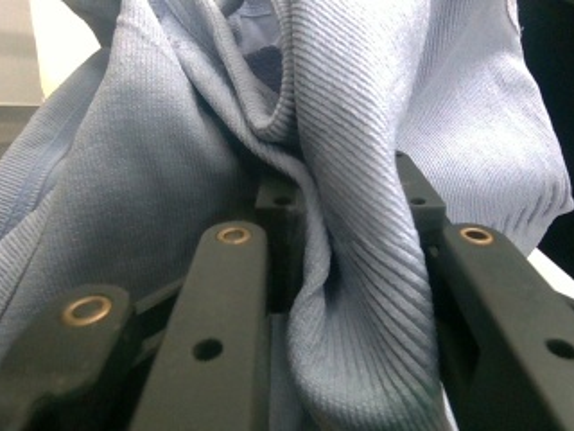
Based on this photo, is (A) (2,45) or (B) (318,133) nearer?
(B) (318,133)

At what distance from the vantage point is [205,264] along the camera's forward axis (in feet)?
0.236

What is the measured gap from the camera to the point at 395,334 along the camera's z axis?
0.074m

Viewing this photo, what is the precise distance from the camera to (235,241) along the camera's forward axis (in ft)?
0.259

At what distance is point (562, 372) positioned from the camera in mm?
49

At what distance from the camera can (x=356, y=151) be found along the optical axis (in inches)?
3.12

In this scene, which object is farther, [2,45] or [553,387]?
[2,45]

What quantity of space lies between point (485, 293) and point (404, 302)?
1.6 centimetres

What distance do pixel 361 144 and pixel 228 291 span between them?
3.9 cm

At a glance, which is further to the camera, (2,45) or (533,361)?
(2,45)

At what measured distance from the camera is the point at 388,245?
0.077m

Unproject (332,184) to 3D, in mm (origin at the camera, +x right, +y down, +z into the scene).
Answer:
(10, -7, 83)

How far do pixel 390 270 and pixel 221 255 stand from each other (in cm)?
3.3

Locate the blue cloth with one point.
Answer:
(348, 270)

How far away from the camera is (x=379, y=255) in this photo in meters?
0.078

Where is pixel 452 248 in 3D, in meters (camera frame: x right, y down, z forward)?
(0.032, 0.006, 0.074)

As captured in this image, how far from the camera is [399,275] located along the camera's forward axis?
0.248ft

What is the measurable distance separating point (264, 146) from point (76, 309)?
0.182 feet
